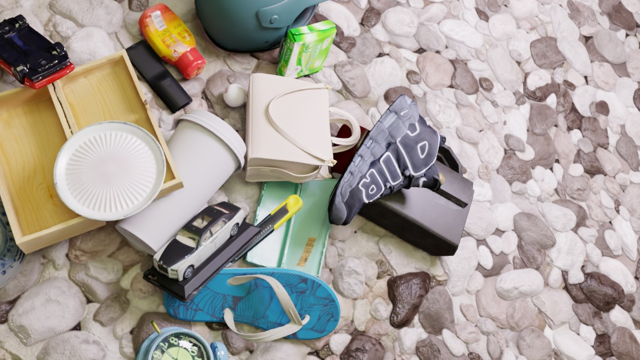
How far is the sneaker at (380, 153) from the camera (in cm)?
98.9
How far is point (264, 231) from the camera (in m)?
0.975
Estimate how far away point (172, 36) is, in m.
1.016
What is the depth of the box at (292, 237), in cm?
102.1
